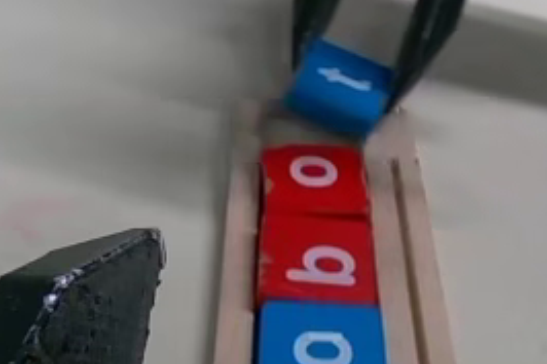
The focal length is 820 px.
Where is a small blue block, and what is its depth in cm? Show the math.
Position in the image: (317, 350)
Endpoints: (258, 354), (385, 354)
Size in pixels = 385 - 258 = 127 px
Actual size: about 3.2 cm
Depth = focal length * actual size / size in pixels = 820 * 3.2 / 127 = 20.7 cm
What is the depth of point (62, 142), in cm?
26.5
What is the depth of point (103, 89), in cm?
29.0
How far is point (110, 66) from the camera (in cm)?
30.1
